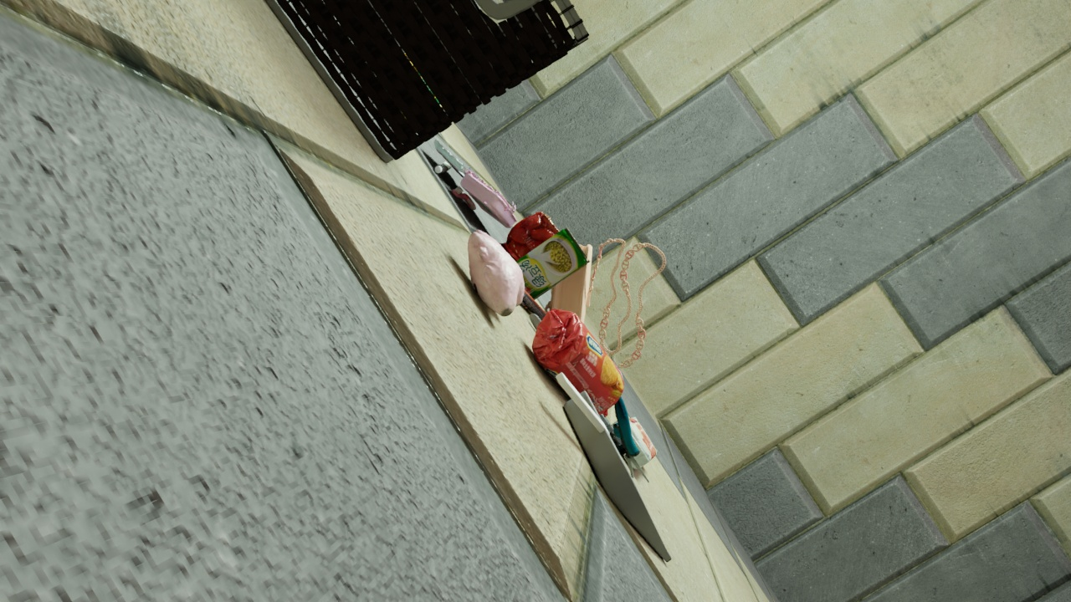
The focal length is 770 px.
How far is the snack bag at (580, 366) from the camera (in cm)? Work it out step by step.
Endpoints: (538, 324), (622, 393)
Real size ≈ 13.6 cm
Size in the image = sqrt((622 - 538)^2 + (393 - 324)^2) = 109 px
Depth = focal length * real size / size in the image = 770 * 13.6 / 109 = 96.1 cm
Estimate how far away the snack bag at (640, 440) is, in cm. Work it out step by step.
Endpoints: (635, 418), (633, 468)
Real size ≈ 8.0 cm
Size in the image = sqrt((635 - 633)^2 + (468 - 418)^2) = 50 px
Depth = focal length * real size / size in the image = 770 * 8.0 / 50 = 123.2 cm
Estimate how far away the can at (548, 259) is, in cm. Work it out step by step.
Endpoints: (525, 287), (580, 248)
Real size ≈ 10.4 cm
Size in the image = sqrt((580 - 525)^2 + (287 - 248)^2) = 67 px
Depth = focal length * real size / size in the image = 770 * 10.4 / 67 = 119.5 cm
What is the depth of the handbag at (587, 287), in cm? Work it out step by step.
Endpoints: (665, 253), (600, 341)
Real size ≈ 18.0 cm
Size in the image = sqrt((665 - 600)^2 + (341 - 253)^2) = 109 px
Depth = focal length * real size / size in the image = 770 * 18.0 / 109 = 127.2 cm
